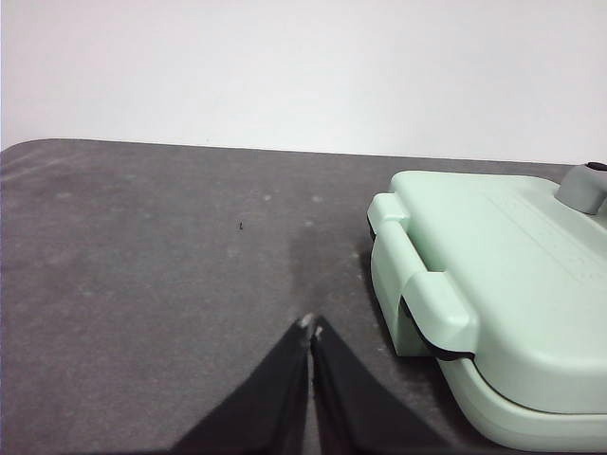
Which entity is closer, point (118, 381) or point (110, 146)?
point (118, 381)

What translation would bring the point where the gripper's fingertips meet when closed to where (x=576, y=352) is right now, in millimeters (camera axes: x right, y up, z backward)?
(123, -28, -78)

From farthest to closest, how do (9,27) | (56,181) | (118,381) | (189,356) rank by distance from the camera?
(9,27) > (56,181) > (189,356) > (118,381)

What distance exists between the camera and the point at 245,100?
0.684 m

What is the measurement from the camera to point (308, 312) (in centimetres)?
34.8

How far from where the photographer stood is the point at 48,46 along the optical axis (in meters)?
0.627

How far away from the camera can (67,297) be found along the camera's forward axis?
1.120 ft

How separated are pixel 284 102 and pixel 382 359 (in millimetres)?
493

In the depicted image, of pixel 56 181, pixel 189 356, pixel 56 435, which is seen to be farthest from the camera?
pixel 56 181

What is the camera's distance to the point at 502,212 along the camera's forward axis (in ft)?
1.108

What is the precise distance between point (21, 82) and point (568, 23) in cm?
83.6

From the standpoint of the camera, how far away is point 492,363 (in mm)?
215

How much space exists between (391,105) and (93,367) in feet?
1.911

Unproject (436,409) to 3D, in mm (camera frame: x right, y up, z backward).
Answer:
(79, -114, -270)

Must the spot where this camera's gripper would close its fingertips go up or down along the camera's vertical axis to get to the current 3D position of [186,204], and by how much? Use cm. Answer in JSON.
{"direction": "up", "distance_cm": 5.8}

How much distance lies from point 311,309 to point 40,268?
0.236 meters

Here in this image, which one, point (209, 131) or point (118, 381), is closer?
point (118, 381)

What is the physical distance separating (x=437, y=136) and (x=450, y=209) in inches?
17.08

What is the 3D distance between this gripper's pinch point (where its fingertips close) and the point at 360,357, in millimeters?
197

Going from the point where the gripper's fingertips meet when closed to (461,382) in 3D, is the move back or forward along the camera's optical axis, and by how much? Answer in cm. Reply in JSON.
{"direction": "forward", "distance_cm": 11.5}

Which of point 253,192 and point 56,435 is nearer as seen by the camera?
point 56,435

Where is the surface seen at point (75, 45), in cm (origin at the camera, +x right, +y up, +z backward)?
(-34.2, 26.6, -62.9)

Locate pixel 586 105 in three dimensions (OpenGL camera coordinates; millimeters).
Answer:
(464, 206, -727)

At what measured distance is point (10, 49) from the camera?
624 mm

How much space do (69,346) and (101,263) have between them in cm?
10.4

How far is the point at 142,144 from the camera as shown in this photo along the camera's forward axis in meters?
0.699

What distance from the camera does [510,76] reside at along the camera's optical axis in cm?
69.7
